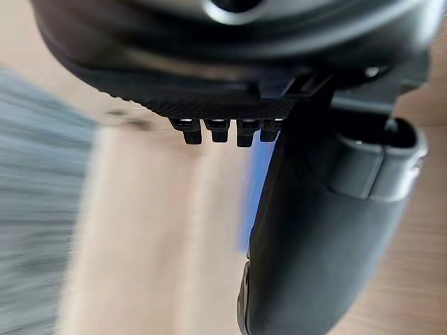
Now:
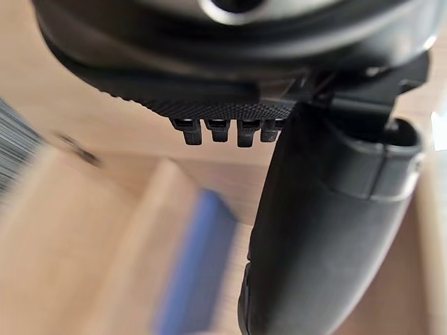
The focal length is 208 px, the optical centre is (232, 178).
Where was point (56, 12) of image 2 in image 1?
on the gripper
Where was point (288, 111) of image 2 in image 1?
on the gripper
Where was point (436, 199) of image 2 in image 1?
out of view
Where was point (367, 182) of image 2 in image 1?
on the gripper
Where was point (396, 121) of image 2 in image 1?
on the gripper
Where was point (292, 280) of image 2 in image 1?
on the gripper
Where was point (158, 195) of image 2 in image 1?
hidden
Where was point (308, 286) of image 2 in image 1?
on the gripper
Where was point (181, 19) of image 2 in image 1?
on the gripper
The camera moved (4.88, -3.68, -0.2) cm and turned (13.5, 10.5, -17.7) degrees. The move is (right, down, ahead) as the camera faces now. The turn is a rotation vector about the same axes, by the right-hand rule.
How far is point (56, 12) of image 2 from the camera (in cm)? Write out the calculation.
Same point in image 1: it moves with the camera, so can't triangulate
Depth by eye ≈ 3.8 cm
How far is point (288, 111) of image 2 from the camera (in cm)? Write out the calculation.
Same point in image 1: it moves with the camera, so can't triangulate
Depth by eye ≈ 7.2 cm
